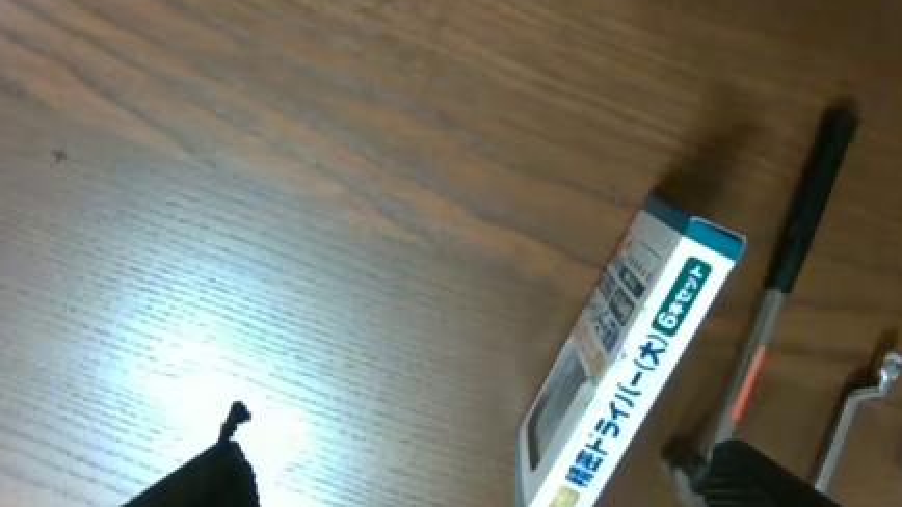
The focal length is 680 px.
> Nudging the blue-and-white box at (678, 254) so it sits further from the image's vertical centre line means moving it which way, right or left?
right
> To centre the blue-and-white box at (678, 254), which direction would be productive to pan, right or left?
right
